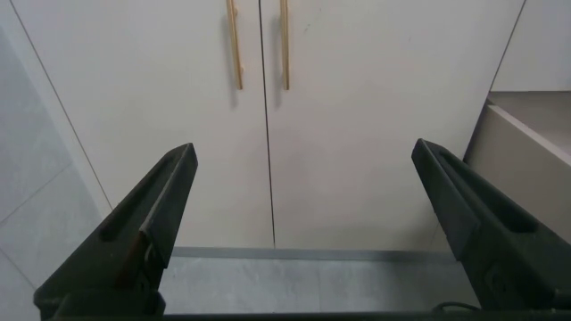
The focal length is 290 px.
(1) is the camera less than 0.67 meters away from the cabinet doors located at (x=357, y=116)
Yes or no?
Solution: yes
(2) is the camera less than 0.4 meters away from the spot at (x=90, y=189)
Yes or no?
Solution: no
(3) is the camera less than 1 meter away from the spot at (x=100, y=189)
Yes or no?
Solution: yes
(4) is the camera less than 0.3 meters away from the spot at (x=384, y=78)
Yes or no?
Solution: no
